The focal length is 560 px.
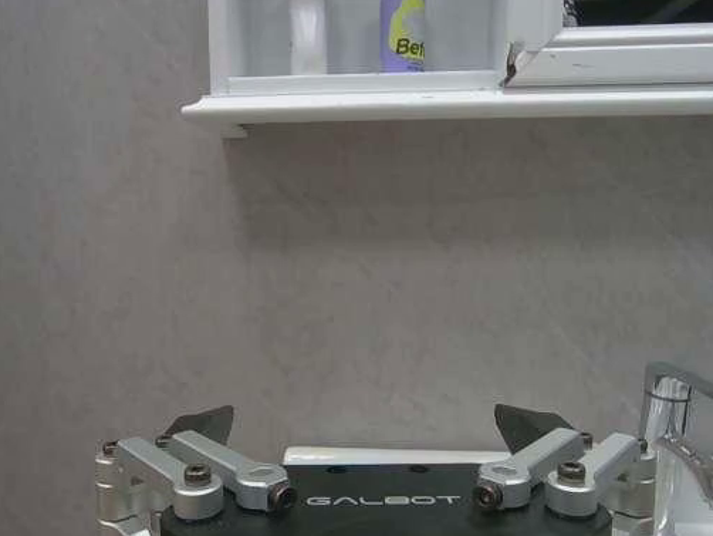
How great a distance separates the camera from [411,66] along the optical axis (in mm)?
533

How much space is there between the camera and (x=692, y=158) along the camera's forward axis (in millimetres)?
607

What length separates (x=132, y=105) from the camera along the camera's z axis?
636mm

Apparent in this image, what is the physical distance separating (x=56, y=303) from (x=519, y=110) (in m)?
0.56

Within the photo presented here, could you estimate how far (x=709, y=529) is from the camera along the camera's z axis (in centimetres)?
59.7

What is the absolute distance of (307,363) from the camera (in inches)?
25.62

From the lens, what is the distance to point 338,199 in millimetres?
631

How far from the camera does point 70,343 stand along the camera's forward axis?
0.67m

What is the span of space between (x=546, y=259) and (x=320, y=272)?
252 millimetres

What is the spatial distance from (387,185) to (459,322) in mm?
174

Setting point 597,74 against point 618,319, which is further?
point 618,319

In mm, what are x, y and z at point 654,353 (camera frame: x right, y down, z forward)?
(324, 93, 612)

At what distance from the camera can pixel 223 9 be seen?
0.52m

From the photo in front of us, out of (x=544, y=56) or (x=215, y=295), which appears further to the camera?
(x=215, y=295)

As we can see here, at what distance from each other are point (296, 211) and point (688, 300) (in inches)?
17.52

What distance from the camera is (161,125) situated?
63.6 cm

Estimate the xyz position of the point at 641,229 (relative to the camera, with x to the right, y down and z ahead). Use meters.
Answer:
(0.309, -0.041, 0.616)

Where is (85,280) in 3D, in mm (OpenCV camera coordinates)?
(-326, 15, 657)

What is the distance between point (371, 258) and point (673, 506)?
40.4cm

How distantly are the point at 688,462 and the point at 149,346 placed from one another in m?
0.57
